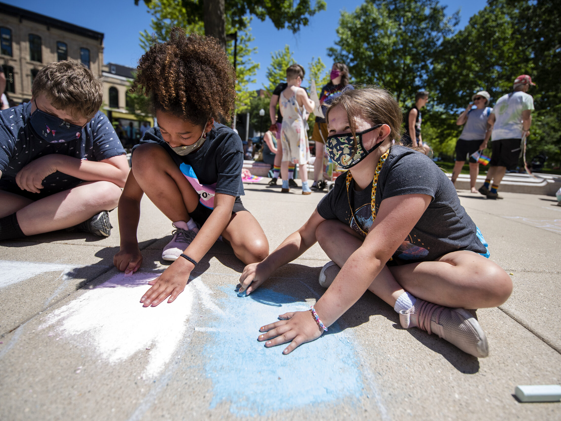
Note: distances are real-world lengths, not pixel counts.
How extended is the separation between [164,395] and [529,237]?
3.46 m

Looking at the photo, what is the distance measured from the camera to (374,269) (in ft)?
4.02

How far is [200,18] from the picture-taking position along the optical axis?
9.98 m

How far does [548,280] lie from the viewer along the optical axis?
1942mm

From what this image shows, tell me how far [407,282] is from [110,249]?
6.34 feet

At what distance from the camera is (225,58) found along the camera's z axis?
6.12 ft

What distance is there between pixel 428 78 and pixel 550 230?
1947cm

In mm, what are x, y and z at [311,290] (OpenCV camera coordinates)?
(172, 439, 1727)

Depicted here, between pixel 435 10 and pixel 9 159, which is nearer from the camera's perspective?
pixel 9 159

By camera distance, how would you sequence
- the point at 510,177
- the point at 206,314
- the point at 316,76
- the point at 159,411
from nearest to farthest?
the point at 159,411, the point at 206,314, the point at 510,177, the point at 316,76

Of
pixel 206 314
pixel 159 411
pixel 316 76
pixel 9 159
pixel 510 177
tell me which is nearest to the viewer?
pixel 159 411

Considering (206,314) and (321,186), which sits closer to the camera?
(206,314)

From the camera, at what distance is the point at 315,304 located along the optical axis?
1275 millimetres

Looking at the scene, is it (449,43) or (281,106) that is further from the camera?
(449,43)

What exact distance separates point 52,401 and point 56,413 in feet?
0.18

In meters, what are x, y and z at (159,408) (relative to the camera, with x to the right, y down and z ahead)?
(-0.34, 0.56, 0.91)

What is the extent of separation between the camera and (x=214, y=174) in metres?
2.03

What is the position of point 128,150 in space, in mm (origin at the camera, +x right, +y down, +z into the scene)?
(-8922, -3508, 19003)

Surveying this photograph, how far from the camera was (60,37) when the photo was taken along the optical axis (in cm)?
3017

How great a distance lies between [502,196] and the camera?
6490 millimetres

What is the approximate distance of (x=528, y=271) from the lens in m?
2.09

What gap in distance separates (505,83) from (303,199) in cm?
1940

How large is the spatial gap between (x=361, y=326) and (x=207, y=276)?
92 centimetres
